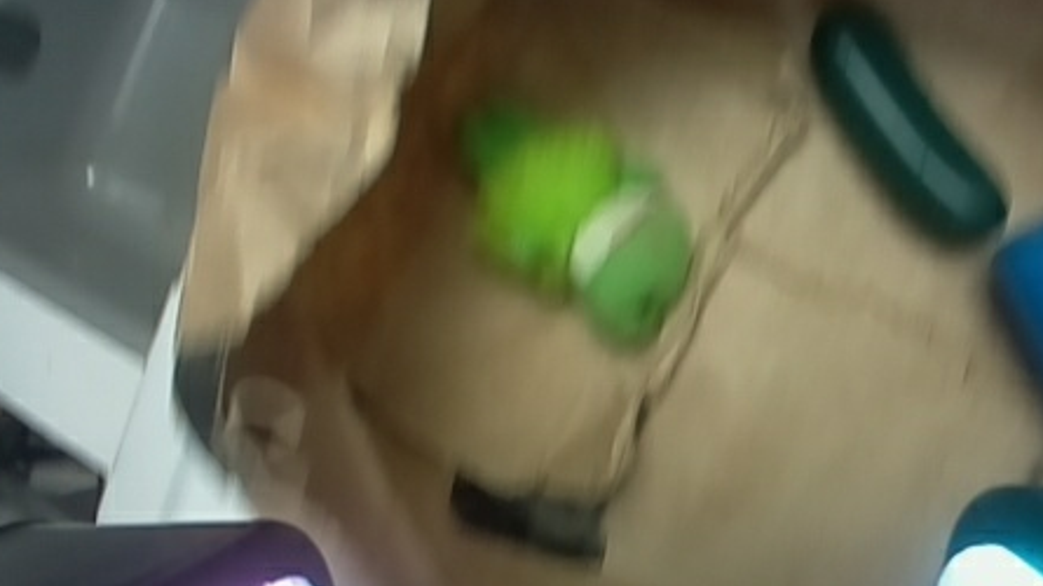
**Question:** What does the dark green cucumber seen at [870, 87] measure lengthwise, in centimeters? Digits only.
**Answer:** 7.3

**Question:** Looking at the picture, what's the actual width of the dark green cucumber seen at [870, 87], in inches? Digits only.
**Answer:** 0.9

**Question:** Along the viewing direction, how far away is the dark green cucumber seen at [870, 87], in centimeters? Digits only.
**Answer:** 20.4

